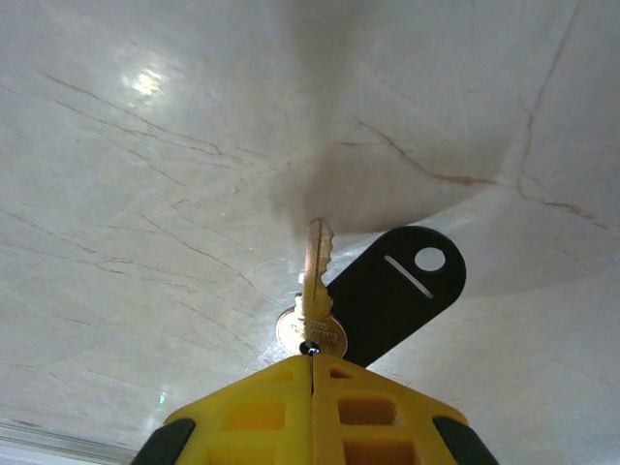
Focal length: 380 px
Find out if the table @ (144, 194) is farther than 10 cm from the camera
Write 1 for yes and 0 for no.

0

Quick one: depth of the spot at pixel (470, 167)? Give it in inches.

approximately 2.8 in

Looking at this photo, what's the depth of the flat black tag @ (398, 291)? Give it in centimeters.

approximately 9.3 cm

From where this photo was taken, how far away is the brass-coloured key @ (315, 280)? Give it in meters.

approximately 0.090 m

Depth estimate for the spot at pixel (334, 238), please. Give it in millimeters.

approximately 86 mm

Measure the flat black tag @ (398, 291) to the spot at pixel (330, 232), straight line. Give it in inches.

approximately 0.9 in

